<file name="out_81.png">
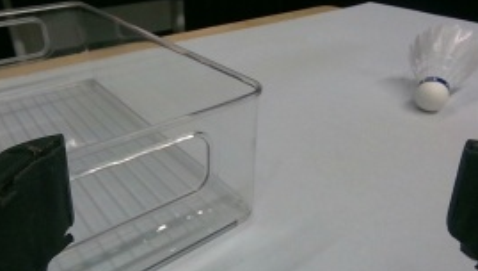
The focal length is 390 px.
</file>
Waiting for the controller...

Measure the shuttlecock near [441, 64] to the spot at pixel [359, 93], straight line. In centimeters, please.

about 7.1 cm

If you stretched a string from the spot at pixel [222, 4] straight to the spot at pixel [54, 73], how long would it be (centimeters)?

about 149.4 cm

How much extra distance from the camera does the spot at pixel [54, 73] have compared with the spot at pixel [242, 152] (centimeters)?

about 17.0 cm

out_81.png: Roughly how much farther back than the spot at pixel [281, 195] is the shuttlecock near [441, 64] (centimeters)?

about 11.0 cm

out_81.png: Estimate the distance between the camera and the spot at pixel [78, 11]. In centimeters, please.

about 33.4 cm

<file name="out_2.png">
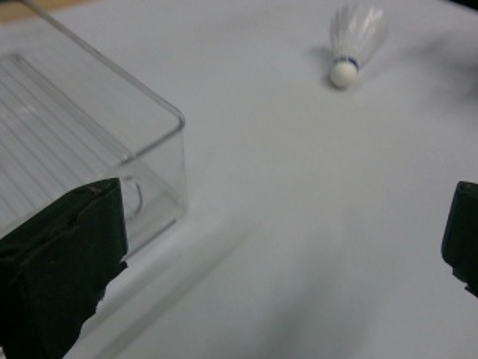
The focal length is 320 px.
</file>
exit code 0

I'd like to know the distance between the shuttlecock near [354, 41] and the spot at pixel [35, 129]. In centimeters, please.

about 29.4 cm

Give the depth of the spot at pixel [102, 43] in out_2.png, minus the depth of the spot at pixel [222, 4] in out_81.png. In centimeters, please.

-141.4 cm

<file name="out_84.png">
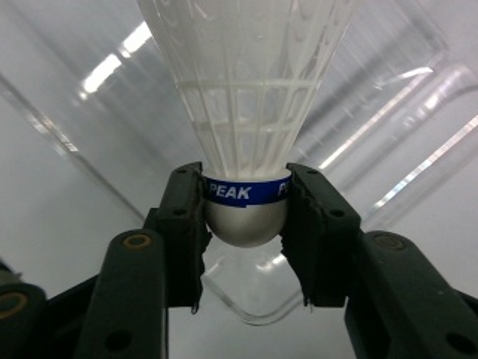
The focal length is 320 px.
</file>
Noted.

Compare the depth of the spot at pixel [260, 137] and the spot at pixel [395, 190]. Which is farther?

the spot at pixel [395, 190]

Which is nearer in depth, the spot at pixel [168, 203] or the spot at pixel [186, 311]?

the spot at pixel [168, 203]

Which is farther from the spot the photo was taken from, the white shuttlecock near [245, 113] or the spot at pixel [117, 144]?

the spot at pixel [117, 144]

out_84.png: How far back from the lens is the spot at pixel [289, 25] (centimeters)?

about 7.1 cm

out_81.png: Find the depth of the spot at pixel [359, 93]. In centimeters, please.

about 36.4 cm

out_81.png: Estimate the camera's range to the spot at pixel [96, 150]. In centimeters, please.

about 13.5 cm

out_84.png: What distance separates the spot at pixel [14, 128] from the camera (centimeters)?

about 15.6 cm

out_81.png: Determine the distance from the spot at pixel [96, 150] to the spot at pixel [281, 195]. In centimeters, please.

about 12.5 cm

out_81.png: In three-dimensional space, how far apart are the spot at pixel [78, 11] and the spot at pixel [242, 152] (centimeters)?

about 23.9 cm

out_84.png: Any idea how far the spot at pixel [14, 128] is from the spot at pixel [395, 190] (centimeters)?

about 20.3 cm

